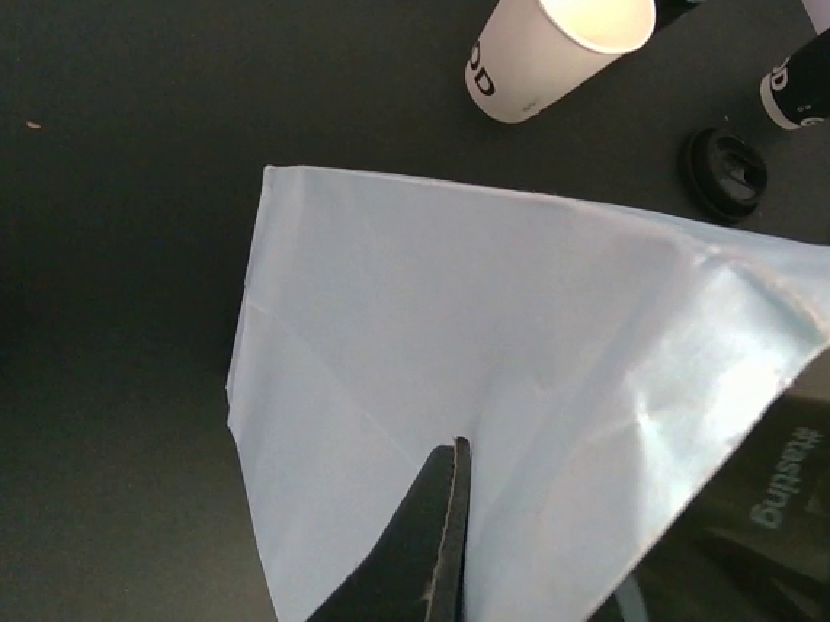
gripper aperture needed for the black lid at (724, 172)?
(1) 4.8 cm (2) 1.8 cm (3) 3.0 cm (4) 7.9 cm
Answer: (4)
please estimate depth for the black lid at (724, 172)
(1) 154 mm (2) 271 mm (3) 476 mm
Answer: (3)
